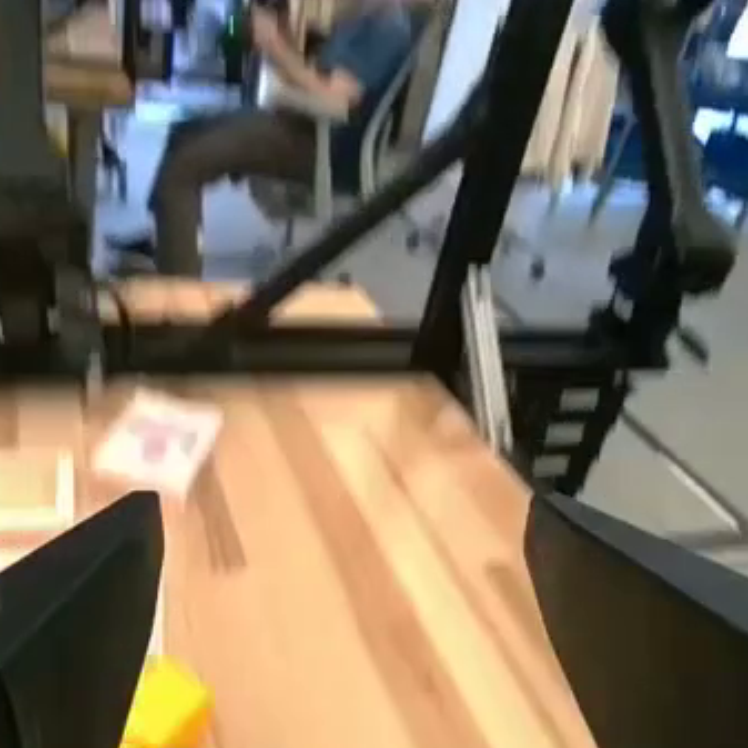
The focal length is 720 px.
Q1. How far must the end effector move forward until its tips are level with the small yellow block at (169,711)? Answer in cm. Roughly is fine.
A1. about 15 cm

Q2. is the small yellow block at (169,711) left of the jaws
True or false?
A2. true

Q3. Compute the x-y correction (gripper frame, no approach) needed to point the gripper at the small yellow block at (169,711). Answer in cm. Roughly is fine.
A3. left 6 cm, then down 17 cm

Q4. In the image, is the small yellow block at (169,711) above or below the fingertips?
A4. below

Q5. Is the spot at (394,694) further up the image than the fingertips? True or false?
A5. false

